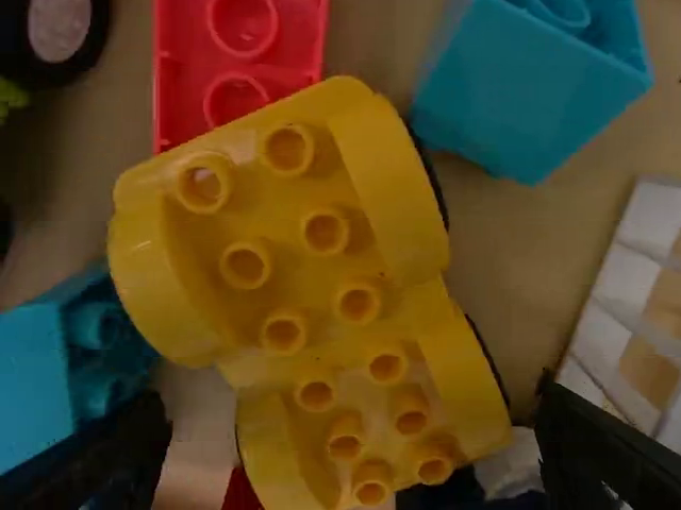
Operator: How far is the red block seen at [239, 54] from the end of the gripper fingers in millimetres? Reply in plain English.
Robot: approx 79 mm
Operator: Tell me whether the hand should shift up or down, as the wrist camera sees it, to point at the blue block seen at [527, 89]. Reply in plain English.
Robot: Looks like up.
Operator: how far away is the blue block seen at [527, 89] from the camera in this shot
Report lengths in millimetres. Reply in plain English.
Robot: It's 78 mm away.
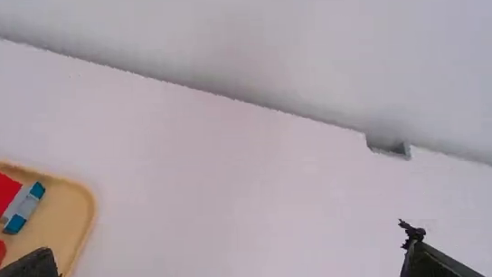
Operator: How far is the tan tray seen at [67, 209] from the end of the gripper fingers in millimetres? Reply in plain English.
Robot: approx 286 mm
